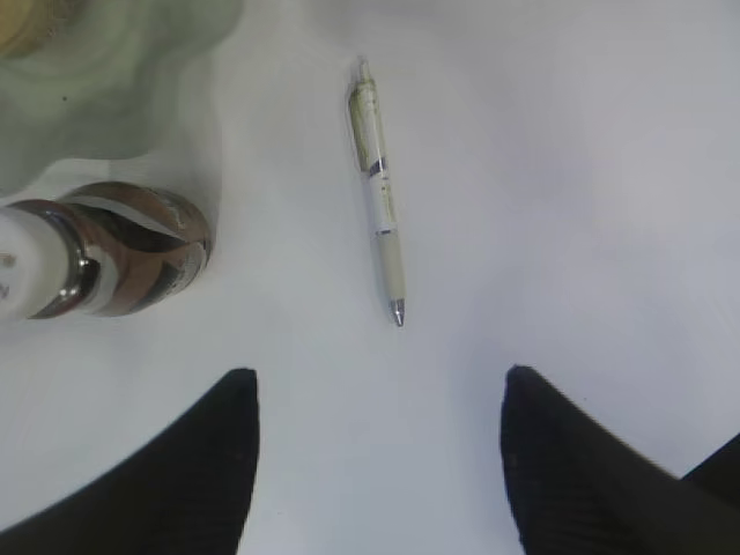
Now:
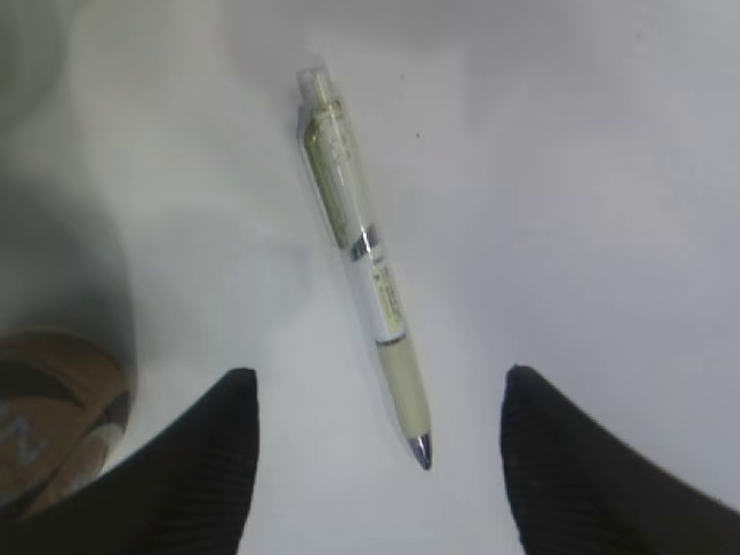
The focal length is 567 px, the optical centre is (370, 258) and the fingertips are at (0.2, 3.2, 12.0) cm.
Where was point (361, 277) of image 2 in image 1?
[372, 187]
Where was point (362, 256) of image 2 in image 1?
[375, 173]
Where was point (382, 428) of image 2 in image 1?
[371, 295]
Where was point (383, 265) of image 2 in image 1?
[388, 182]
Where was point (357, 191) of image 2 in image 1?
[378, 134]
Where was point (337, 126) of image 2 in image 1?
[370, 94]
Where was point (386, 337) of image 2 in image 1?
[383, 227]
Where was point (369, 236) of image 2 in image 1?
[382, 162]
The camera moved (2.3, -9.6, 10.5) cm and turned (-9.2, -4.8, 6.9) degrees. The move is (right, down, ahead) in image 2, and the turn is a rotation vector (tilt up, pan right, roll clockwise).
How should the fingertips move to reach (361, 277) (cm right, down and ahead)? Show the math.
In image 1: (372, 187)
Lens distortion: small
Without the rotation = (372, 187) rotated by (9.2, 4.8, -6.9) degrees = (406, 89)
Disparity in y = 89 − 277 = -188 px
Pixels from centre = 89 − 258 = -169 px
Depth = (focal length × move down − pixels from centre × move ahead) ÷ disparity = (567 × (-9.6) − (-169) × 10.5) ÷ (-188) = (-5443.2 − (-1774.5)) ÷ (-188) = -3668.7 ÷ (-188) = 19.5 cm
Right of the camera = (x − centre x) × depth ÷ focal length = (361 − 370) × 19.5 ÷ 567 = -0.3 cm
Down from the camera = (y − centre y) × depth ÷ focal length = (277 − 258) × 19.5 ÷ 567 = 0.7 cm
Offset = (right, down, depth) − fingertips = (-0.3, 0.7, 19.5) − (0.2, 3.2, 12.0) = (-0.5, -2.5, 7.5) cm
Would closing now pinch that exact spot? no
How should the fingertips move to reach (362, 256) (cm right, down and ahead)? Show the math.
In image 1: (375, 173)
Lens distortion: small
Without the rotation = (375, 173) rotated by (9.2, 4.8, -6.9) degrees = (407, 74)
Disparity in y = 74 − 256 = -182 px
Pixels from centre = 74 − 258 = -184 px
Depth = (focal length × move down − pixels from centre × move ahead) ÷ disparity = (567 × (-9.6) − (-184) × 10.5) ÷ (-182) = (-5443.2 − (-1932)) ÷ (-182) = -3511.2 ÷ (-182) = 19.3 cm
Right of the camera = (x − centre x) × depth ÷ focal length = (362 − 370) × 19.3 ÷ 567 = -0.3 cm
Down from the camera = (y − centre y) × depth ÷ focal length = (256 − 258) × 19.3 ÷ 567 = -0.1 cm
Offset = (right, down, depth) − fingertips = (-0.3, -0.1, 19.3) − (0.2, 3.2, 12.0) = (-0.5, -3.3, 7.3) cm
Would closing now pinch that exact spot? no
